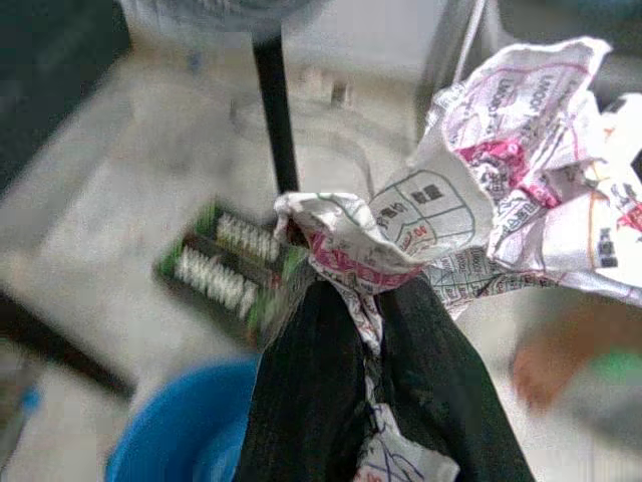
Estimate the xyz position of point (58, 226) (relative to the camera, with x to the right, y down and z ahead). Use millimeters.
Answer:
(-560, -25, 868)

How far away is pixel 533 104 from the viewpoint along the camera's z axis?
0.07 m

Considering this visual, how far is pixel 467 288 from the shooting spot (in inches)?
3.40

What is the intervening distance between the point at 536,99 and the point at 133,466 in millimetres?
563

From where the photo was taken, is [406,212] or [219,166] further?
[219,166]

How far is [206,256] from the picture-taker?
0.69 meters

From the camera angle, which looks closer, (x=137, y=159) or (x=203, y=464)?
(x=203, y=464)

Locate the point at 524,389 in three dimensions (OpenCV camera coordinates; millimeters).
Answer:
(363, 270, 729)

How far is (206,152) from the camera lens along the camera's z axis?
972 mm

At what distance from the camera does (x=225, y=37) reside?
0.36m

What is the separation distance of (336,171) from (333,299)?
0.91m

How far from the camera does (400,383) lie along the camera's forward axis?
0.202ft

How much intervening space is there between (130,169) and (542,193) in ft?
3.30

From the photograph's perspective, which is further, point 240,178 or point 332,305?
point 240,178

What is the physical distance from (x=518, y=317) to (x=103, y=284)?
2.712 feet

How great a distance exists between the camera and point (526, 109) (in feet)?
0.21

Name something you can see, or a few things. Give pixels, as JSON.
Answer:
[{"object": "crumpled paper wrapper", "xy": [471, 215]}]

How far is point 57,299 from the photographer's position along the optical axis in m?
0.80
